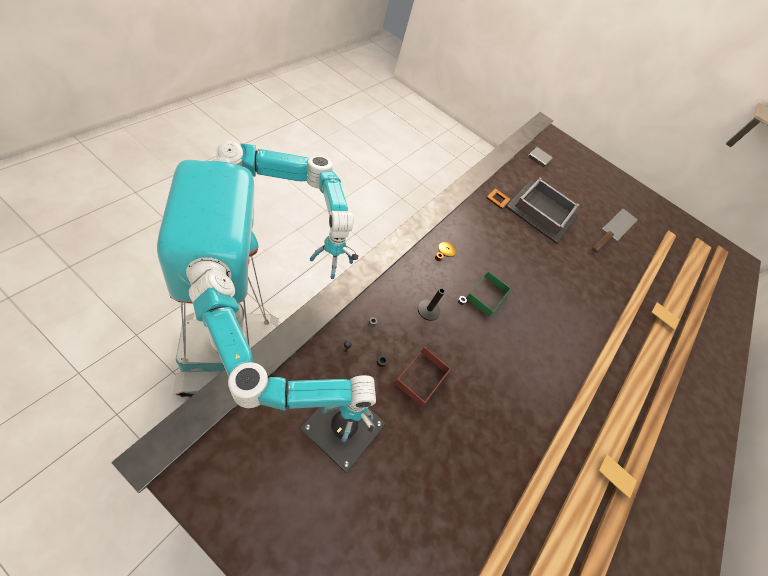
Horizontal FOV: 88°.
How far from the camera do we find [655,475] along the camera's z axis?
5.006 feet

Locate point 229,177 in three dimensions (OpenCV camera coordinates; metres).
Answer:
(-0.506, -0.362, 1.300)

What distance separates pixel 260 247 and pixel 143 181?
3.091ft

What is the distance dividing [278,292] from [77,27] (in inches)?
78.73

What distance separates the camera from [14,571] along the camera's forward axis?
1.555 metres

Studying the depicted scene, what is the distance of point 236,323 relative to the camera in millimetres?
1065

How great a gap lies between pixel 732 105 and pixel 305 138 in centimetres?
318.1

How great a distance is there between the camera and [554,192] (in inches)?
89.56

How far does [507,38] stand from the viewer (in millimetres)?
3420

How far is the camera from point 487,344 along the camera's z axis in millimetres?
1663

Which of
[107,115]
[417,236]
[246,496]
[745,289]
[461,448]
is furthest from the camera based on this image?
[107,115]

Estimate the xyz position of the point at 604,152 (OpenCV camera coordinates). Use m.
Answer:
(1.922, -1.181, 3.464)

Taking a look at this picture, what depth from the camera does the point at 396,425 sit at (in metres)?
1.381

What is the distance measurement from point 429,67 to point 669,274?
3002 mm

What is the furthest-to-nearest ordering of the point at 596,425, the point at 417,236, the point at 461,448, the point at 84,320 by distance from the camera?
1. the point at 84,320
2. the point at 417,236
3. the point at 596,425
4. the point at 461,448

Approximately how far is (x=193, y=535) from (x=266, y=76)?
381.6 cm

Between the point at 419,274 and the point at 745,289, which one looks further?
the point at 745,289

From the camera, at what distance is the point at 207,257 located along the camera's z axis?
1.140 m

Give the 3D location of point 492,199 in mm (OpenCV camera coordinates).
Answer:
(596, -486, 2182)

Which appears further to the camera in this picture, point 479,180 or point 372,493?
point 479,180

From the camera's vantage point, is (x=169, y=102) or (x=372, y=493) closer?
(x=372, y=493)

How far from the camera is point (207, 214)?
1.196m

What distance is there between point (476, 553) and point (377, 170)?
2.865 meters
